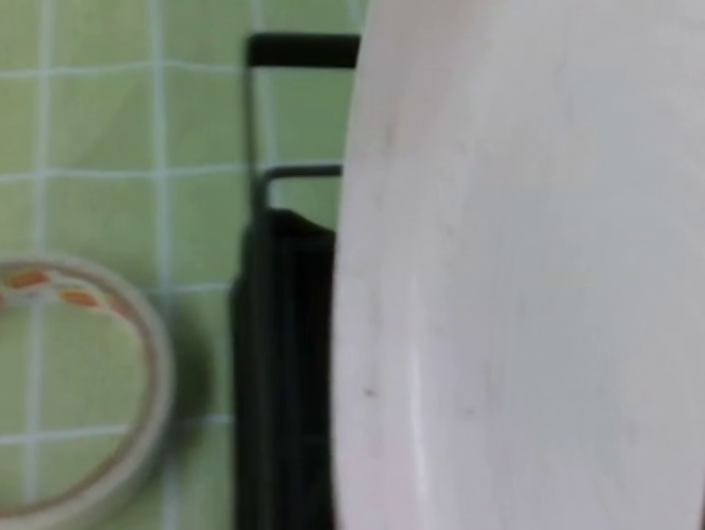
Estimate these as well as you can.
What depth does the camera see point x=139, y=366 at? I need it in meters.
0.350 meters

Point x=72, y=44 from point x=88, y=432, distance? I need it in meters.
0.152 meters

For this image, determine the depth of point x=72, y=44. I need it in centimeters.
41.2 centimeters

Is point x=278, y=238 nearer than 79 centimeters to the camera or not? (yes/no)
yes

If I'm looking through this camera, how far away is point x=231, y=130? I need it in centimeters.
39.9 centimeters

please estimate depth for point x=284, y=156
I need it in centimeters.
39.5 centimeters

